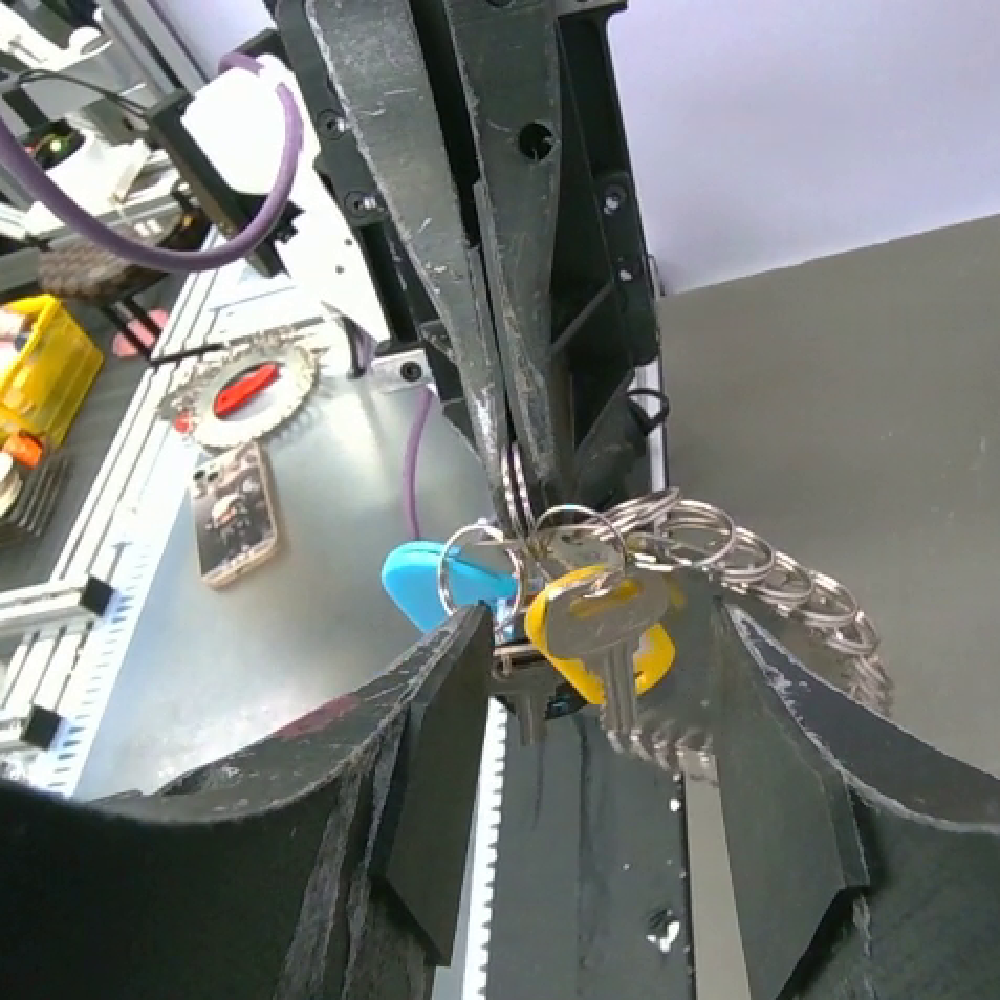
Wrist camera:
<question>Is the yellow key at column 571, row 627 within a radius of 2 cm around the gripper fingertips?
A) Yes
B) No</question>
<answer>A</answer>
